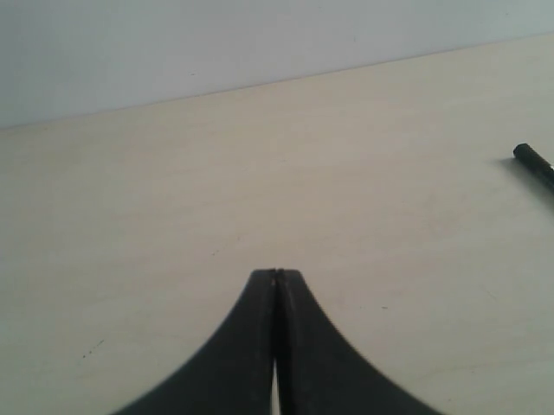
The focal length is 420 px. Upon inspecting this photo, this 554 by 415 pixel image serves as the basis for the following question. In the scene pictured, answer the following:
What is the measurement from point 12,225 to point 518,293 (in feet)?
1.53

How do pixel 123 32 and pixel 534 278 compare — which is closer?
pixel 534 278

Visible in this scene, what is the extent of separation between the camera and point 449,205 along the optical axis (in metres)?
0.39

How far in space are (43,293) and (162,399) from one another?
0.35 m

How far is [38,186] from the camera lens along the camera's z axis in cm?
50.2

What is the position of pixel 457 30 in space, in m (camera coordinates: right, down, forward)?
(0.282, -0.245, 0.667)

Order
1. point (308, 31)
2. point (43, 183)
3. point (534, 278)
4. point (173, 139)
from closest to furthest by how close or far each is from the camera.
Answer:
1. point (534, 278)
2. point (43, 183)
3. point (173, 139)
4. point (308, 31)

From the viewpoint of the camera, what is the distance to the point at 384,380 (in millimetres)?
69

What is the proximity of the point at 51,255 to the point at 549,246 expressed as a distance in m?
0.43

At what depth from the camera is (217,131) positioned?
55.9 cm

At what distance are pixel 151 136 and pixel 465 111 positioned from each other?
1.317ft

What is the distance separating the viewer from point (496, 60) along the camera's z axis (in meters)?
0.63

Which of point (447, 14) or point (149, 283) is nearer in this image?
point (149, 283)

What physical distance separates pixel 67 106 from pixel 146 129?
14.6 centimetres

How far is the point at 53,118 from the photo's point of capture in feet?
2.13

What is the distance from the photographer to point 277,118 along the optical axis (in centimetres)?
57.0

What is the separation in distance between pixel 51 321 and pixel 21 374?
4.5 cm

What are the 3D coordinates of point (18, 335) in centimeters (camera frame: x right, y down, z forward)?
(-19.7, 11.3, 32.9)

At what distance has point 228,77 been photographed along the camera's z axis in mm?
653

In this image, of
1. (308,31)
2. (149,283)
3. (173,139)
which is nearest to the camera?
(149,283)

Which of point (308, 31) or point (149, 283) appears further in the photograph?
point (308, 31)

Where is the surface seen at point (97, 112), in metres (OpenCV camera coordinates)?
(-0.270, -0.115, 0.652)

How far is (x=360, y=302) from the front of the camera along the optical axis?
0.32 metres
